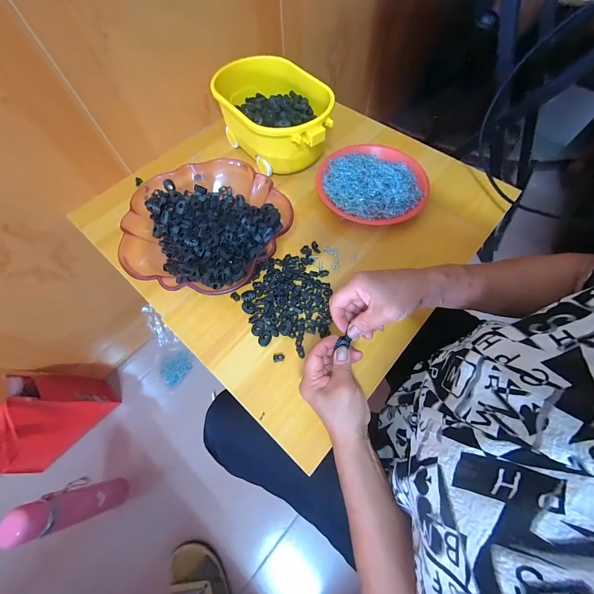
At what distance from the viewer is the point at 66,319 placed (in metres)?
0.616

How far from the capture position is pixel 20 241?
1.481 feet

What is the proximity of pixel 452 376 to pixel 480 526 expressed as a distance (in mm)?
110

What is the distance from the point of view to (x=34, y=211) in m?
0.448

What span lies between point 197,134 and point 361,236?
16.53 inches

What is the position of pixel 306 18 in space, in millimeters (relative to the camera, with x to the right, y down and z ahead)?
(26, -777, 741)

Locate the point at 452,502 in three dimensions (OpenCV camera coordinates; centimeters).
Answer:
(10.7, 14.1, 18.2)

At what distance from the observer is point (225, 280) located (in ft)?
1.225

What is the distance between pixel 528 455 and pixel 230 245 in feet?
1.269

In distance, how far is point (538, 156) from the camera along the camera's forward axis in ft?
3.872

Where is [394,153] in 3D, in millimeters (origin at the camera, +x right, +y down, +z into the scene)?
(187, -275, 508)

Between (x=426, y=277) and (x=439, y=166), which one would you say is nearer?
(x=426, y=277)

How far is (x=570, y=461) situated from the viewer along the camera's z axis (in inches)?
5.70

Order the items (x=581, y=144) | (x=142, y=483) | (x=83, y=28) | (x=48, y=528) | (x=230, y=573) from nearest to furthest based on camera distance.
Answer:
(x=83, y=28)
(x=48, y=528)
(x=230, y=573)
(x=142, y=483)
(x=581, y=144)

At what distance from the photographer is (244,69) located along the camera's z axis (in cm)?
50.1

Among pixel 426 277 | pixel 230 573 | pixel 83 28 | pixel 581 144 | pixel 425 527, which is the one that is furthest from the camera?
pixel 581 144

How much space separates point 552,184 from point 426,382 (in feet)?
5.042

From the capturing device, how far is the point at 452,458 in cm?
19.6

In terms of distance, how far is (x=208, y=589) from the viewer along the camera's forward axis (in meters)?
0.592

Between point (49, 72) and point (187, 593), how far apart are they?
997mm

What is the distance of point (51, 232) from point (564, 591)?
0.719m

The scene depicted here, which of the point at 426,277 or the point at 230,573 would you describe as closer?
the point at 426,277

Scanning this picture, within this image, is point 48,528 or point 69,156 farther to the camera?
point 48,528
